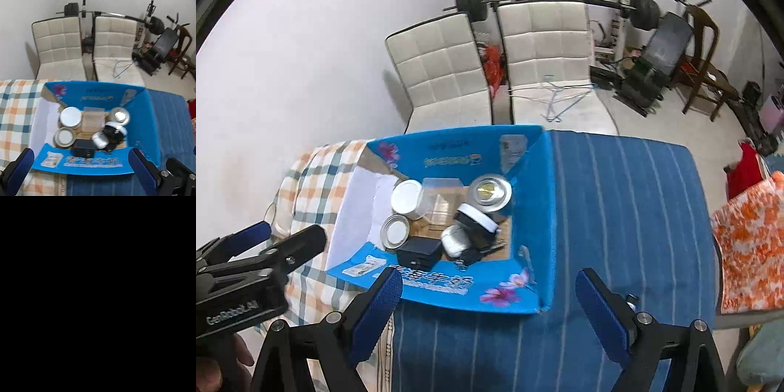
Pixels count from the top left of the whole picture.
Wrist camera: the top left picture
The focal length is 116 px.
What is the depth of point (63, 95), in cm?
38.2
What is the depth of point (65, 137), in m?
0.363
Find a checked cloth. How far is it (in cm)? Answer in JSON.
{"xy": [4, 118], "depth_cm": 41.8}
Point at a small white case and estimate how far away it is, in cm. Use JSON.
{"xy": [99, 139], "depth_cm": 36.3}
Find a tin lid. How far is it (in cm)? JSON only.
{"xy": [64, 137], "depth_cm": 36.3}
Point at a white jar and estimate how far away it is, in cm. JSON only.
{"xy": [70, 117], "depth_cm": 37.5}
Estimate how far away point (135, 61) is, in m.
1.624
